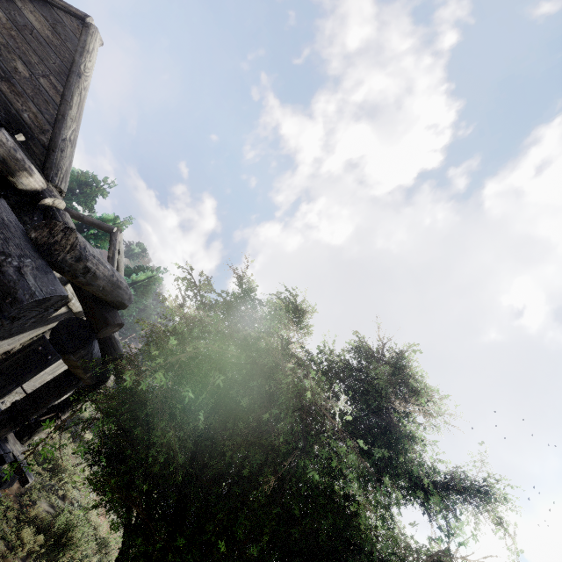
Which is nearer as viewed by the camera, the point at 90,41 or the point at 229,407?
the point at 229,407

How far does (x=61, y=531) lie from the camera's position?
9039mm

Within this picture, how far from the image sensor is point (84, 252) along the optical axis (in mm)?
2943

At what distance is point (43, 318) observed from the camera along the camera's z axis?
2.63 m

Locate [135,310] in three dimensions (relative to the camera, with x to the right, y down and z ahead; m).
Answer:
(-19.99, 4.05, 38.66)

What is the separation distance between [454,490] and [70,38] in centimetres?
1235

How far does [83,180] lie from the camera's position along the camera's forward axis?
94.7 feet

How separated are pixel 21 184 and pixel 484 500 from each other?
913 centimetres

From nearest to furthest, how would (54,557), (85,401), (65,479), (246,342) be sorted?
(246,342), (85,401), (54,557), (65,479)

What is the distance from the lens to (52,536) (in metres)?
8.78

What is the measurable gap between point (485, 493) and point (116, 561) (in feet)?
20.8

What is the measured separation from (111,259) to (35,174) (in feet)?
33.9

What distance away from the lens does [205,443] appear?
418 centimetres

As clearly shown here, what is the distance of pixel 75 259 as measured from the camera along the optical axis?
9.41 feet

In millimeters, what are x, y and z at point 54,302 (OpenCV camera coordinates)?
(-2034, 193, 2527)

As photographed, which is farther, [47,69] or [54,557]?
[54,557]

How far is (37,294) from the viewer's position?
2.31 metres

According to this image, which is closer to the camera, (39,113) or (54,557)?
(39,113)

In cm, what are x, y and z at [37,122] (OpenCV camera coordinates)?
(-468, -305, 540)

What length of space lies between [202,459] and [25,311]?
298 centimetres

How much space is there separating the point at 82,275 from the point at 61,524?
11.0m

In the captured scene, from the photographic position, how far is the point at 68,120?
222 inches

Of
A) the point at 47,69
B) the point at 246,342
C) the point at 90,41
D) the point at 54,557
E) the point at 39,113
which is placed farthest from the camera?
the point at 54,557
